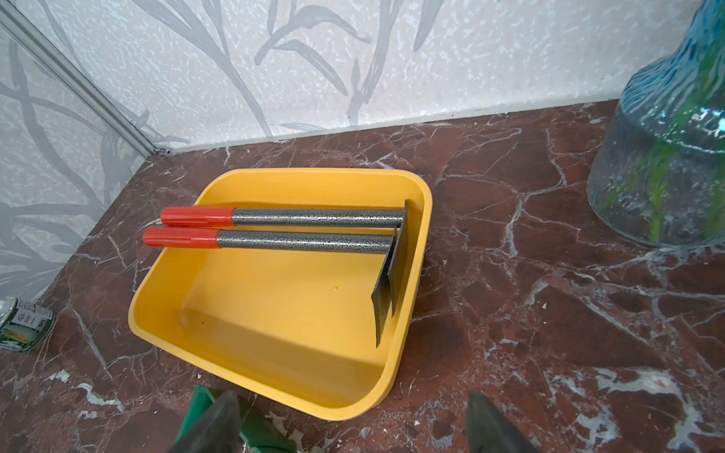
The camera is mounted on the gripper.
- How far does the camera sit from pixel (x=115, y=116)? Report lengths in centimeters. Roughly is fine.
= 70
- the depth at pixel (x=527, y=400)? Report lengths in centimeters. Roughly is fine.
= 26
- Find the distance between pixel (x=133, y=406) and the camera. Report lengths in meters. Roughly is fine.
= 0.36
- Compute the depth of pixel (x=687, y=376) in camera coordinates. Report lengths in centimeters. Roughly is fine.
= 24
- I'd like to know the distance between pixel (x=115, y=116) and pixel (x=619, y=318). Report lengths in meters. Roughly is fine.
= 0.99
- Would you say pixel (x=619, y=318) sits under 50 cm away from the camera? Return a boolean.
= true
